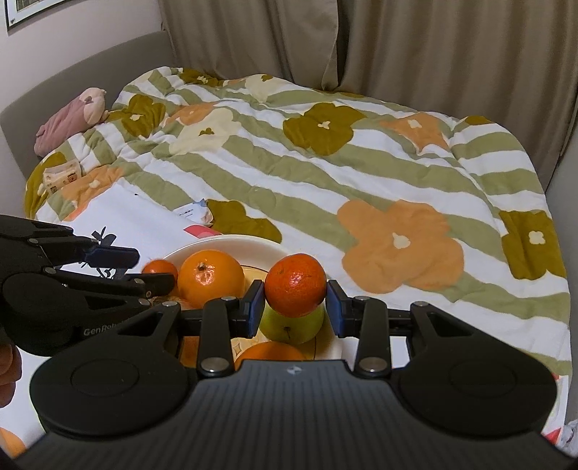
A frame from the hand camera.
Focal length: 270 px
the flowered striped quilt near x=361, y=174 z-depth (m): 0.65
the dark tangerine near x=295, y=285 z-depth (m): 0.13
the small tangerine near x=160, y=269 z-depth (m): 0.19
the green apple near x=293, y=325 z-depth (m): 0.19
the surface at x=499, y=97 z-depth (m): 0.76
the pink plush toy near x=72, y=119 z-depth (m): 0.77
